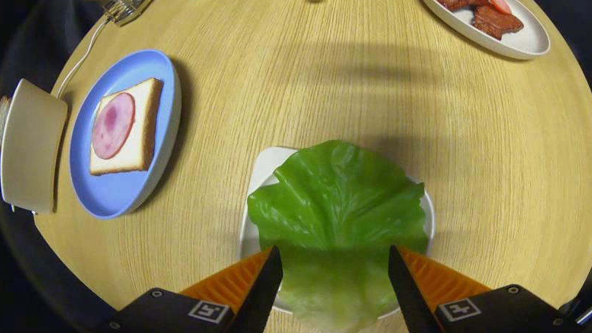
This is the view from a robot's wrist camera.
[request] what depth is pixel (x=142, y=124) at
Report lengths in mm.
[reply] ~200 millimeters
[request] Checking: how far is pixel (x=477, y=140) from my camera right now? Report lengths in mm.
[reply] ~160 millimeters
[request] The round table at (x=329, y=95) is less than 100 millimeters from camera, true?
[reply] no
